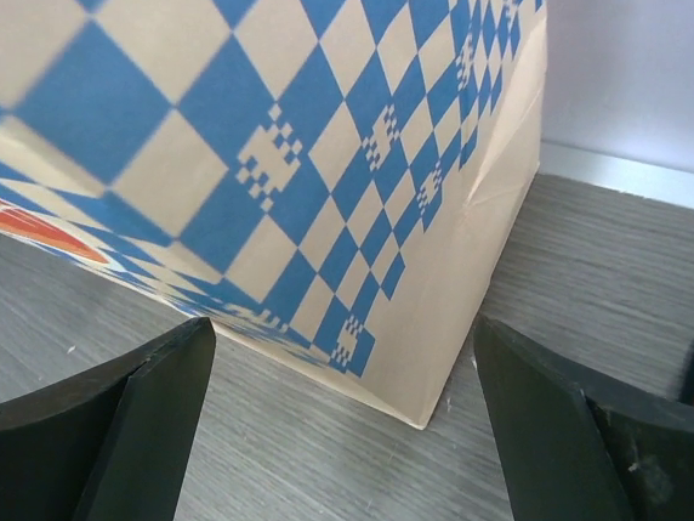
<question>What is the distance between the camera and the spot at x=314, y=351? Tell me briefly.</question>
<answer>11.4 cm or so.</answer>
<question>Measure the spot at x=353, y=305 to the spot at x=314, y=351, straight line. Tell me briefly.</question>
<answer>Straight line: 1.6 cm.</answer>
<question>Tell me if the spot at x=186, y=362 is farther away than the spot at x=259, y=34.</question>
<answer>yep</answer>
